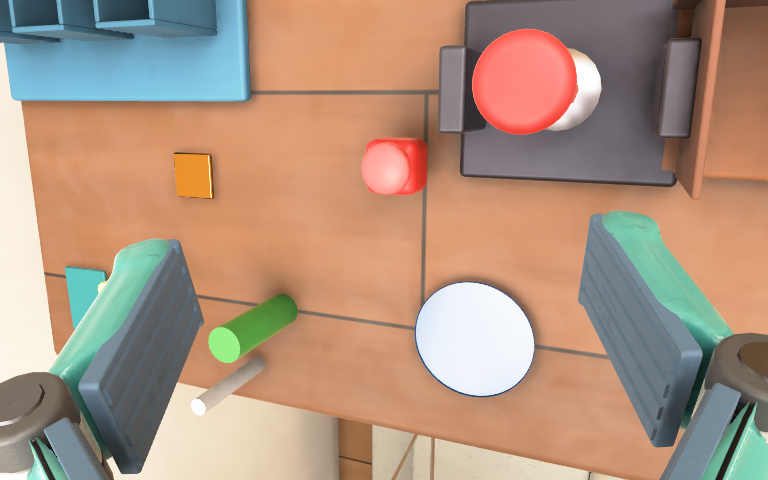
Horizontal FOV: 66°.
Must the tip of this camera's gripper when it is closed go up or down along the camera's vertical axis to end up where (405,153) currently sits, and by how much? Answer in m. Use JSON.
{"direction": "up", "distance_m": 0.047}

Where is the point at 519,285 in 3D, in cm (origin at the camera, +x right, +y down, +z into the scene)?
(7.0, 2.4, 30.6)

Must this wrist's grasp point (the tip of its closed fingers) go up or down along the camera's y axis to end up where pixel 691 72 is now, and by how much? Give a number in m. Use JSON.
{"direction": "up", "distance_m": 0.068}

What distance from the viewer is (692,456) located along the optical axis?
7.8 centimetres

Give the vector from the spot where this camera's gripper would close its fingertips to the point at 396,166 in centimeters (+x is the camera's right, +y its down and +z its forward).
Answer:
(0.5, -4.1, 12.9)

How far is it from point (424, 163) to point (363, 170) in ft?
0.101

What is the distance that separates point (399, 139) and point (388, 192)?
2.6 centimetres

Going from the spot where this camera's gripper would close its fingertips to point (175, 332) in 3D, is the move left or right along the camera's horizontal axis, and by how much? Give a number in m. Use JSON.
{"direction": "left", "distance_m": 0.045}

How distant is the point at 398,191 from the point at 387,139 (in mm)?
25

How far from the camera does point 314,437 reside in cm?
124.5

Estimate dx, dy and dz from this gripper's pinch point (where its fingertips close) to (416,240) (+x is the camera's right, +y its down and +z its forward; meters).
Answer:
(0.017, -0.008, 0.186)

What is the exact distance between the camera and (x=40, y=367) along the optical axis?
24.33 inches

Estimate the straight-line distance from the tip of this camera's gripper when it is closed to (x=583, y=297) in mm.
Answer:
46

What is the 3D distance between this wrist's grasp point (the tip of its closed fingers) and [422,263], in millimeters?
189

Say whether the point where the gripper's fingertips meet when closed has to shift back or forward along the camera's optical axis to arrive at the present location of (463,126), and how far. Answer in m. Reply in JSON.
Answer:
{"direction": "forward", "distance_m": 0.112}

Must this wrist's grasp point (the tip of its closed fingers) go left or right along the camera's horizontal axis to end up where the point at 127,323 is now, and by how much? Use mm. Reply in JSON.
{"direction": "left", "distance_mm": 48}

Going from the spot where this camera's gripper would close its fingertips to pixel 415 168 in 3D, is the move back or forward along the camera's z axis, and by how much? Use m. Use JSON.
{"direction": "forward", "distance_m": 0.137}

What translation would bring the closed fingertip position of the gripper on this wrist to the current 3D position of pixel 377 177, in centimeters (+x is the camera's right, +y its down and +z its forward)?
(-0.4, -3.6, 13.4)

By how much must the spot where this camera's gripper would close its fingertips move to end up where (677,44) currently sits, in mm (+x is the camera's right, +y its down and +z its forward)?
(105, -78, 76)

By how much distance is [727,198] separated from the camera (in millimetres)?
263
